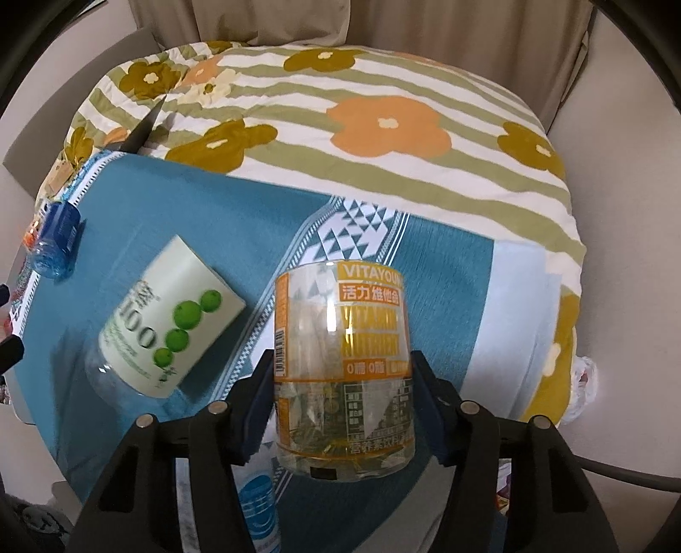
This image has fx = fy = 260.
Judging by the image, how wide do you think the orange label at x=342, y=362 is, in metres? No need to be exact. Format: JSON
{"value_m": 0.05}
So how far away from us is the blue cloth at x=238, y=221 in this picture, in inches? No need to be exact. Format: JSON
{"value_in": 8}
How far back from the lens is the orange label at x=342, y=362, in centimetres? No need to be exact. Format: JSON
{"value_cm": 8}
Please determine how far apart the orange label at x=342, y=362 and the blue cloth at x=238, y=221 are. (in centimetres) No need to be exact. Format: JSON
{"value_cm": 16}
